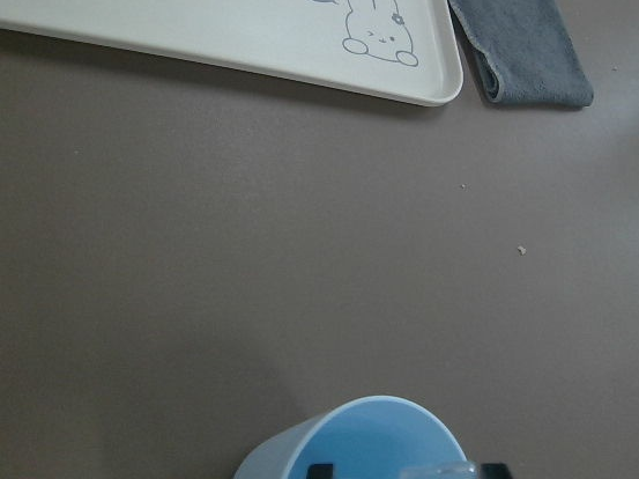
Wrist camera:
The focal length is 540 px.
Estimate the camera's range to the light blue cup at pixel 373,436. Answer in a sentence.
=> The light blue cup at pixel 373,436 lies at roughly 21.1 cm from the camera.
